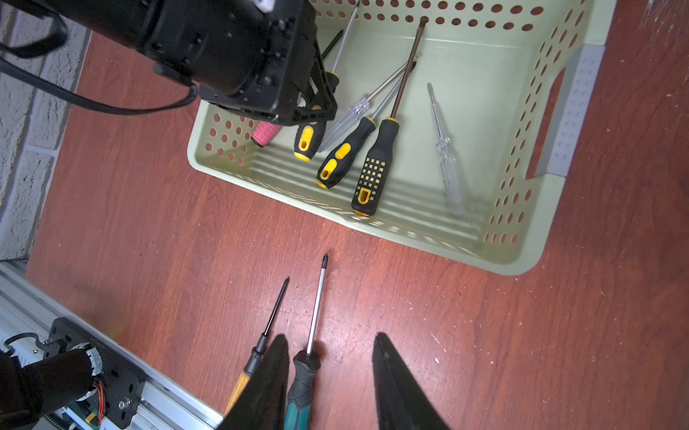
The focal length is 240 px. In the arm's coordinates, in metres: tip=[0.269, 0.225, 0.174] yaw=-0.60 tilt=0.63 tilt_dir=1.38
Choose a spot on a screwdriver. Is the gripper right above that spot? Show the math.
Screwdriver: pixel (379, 157)
Spot straight below the gripper: (379, 282)
Error right in the picture ≈ 0.003 m
Error up in the picture ≈ 0.116 m
Picture right, in the arm's axes = (cos(yaw), sin(yaw)) = (cos(-0.60), sin(-0.60)) = (0.825, -0.565)
Picture up, in the arm's axes = (-sin(yaw), cos(yaw)) = (0.565, 0.825)
Move = error right × picture right + error up × picture up = 0.003 × (0.825, -0.565) + 0.116 × (0.565, 0.825) = (0.068, 0.094) m
New position = tip + move = (0.269, 0.225) + (0.068, 0.094) = (0.337, 0.319) m
Length of the move = √(0.068² + 0.094²) = 0.116 m
Lined up (within 0.02 m)? 0.116 ≥ 0.02, so no
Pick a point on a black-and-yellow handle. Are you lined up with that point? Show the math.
Black-and-yellow handle: pixel (338, 162)
Spot straight below the gripper: (379, 282)
Error right in the picture ≈ -0.039 m
Error up in the picture ≈ 0.117 m
Picture right, in the arm's axes = (cos(yaw), sin(yaw)) = (cos(-0.60), sin(-0.60)) = (0.825, -0.565)
Picture up, in the arm's axes = (-sin(yaw), cos(yaw)) = (0.565, 0.825)
Move = error right × picture right + error up × picture up = -0.039 × (0.825, -0.565) + 0.117 × (0.565, 0.825) = (0.034, 0.119) m
New position = tip + move = (0.269, 0.225) + (0.034, 0.119) = (0.303, 0.344) m
Length of the move = √(0.034² + 0.119²) = 0.124 m
Lined up (within 0.02 m)? 0.124 ≥ 0.02, so no
